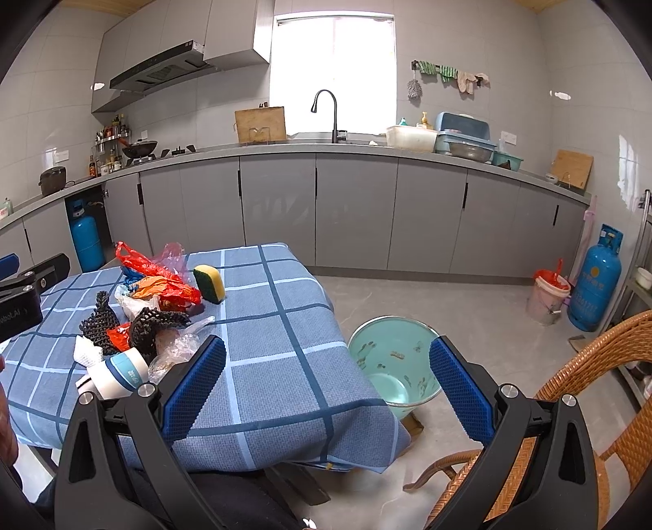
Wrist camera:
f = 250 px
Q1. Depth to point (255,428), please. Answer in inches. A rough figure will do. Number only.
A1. 9

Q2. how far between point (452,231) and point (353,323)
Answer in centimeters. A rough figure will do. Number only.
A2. 79

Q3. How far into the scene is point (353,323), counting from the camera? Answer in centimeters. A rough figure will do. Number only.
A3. 117

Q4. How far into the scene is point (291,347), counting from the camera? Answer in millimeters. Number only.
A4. 358

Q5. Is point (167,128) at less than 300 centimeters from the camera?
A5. Yep

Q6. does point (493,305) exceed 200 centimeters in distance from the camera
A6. Nope

